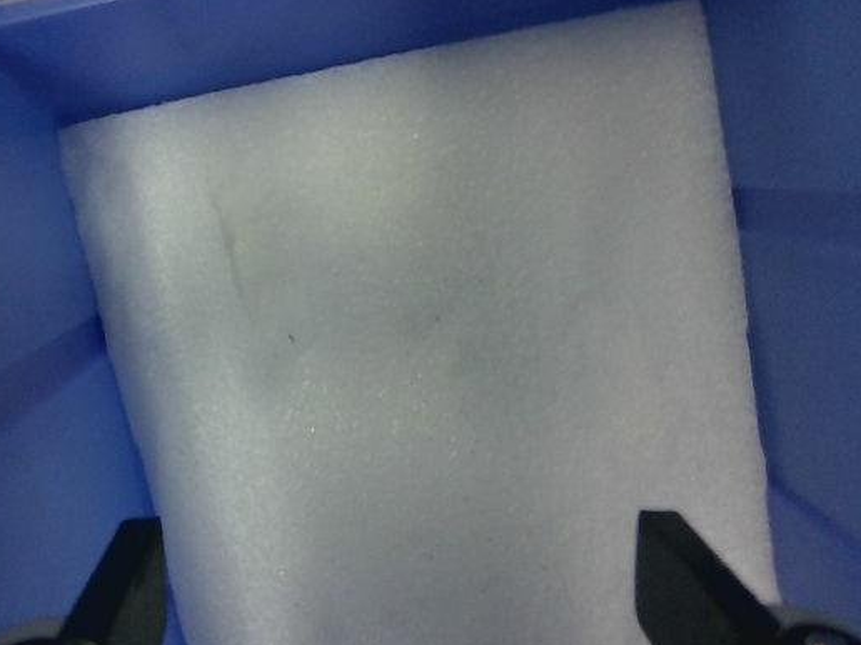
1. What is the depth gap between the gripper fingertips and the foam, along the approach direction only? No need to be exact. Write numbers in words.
Fifty-seven millimetres.
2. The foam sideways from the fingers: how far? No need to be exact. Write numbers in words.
Twelve millimetres right.
